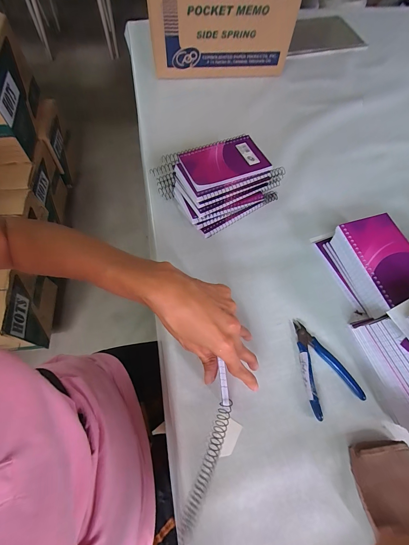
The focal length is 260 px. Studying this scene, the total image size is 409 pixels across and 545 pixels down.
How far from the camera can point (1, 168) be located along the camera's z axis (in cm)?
104.1

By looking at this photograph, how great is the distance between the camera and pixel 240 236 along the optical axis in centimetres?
44.0

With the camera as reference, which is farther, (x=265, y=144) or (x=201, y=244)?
(x=265, y=144)

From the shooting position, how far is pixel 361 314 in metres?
0.39

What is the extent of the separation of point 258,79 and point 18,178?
955 millimetres

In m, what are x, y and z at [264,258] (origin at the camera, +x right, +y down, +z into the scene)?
(0.096, -0.022, 0.426)

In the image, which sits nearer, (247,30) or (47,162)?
(247,30)

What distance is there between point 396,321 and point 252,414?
19.3cm

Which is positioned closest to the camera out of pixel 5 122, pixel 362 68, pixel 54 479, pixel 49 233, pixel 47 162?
pixel 54 479

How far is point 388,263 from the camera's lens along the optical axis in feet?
1.12

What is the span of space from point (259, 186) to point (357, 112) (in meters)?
0.39

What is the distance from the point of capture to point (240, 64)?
2.040 ft

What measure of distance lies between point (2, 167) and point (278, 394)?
1271 mm

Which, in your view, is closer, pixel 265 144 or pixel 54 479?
pixel 54 479

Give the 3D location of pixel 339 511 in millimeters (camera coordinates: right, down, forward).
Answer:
(145, 257, 284)

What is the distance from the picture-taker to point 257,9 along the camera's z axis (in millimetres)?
537

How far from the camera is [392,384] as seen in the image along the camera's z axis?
31.5 cm

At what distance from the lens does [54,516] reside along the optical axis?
20.2 centimetres

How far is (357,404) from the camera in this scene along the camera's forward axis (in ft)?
1.09

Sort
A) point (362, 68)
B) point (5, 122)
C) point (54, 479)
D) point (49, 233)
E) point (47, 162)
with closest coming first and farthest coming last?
point (54, 479) < point (49, 233) < point (362, 68) < point (5, 122) < point (47, 162)

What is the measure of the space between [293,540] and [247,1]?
0.85 meters

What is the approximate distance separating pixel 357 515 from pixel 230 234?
37.9 centimetres

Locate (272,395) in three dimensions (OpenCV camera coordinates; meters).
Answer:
(0.085, 0.154, 0.332)
